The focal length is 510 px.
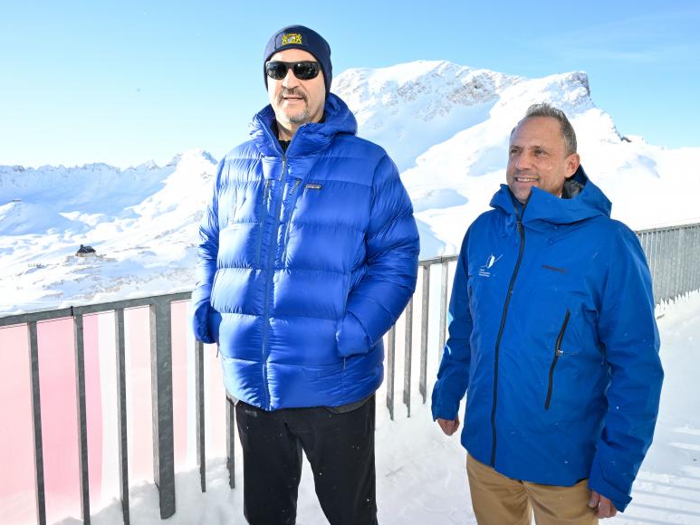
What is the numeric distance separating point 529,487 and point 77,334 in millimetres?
1920

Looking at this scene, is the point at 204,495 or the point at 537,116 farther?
the point at 204,495

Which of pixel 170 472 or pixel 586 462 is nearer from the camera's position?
pixel 586 462

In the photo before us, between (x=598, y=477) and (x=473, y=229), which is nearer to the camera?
(x=598, y=477)

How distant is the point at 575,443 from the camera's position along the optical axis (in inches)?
62.1

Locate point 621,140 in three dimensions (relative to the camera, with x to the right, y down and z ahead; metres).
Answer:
(38.87, -17.43, 72.02)

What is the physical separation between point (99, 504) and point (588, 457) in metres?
2.23

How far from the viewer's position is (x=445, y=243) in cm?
3582

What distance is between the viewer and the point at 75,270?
52.1 m

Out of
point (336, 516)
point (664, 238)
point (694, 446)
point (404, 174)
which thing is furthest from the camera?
point (404, 174)

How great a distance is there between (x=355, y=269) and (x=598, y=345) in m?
0.81

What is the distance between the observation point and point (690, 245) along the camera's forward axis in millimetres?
7108

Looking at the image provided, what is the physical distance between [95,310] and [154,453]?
81 centimetres

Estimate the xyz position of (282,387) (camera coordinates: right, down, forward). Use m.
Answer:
(-0.23, 0.42, 1.73)

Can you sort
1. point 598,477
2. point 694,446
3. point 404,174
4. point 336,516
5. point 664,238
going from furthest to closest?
point 404,174 > point 664,238 > point 694,446 > point 336,516 > point 598,477

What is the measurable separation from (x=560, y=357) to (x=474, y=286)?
0.37 m

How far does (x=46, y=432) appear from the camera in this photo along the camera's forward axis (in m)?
2.29

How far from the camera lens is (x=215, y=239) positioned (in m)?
2.08

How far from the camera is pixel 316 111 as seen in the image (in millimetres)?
1898

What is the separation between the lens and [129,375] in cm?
257

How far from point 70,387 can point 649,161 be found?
229 feet

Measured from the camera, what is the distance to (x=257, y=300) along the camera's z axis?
68.8 inches

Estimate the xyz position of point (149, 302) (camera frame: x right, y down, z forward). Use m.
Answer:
(-0.95, 0.19, 2.45)
